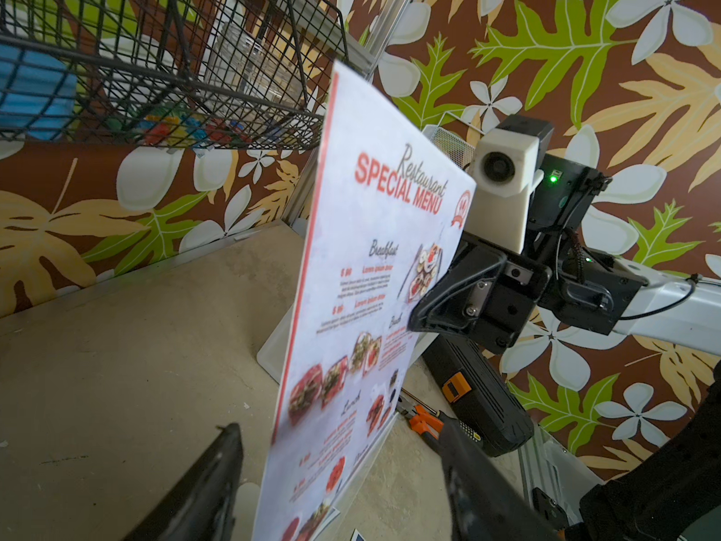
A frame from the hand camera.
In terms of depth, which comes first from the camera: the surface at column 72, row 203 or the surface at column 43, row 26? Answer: the surface at column 43, row 26
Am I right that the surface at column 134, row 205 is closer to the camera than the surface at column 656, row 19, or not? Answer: yep
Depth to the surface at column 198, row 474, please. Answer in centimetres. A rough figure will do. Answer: approximately 7 cm
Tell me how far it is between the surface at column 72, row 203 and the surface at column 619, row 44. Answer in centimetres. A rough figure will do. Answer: approximately 81 cm
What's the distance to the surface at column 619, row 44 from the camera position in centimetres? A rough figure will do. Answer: approximately 52 cm
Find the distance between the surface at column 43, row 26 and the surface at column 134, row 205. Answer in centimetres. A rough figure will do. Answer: approximately 21 cm
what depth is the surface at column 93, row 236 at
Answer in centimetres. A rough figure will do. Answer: approximately 35 cm
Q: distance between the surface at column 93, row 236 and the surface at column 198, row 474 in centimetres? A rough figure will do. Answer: approximately 42 cm
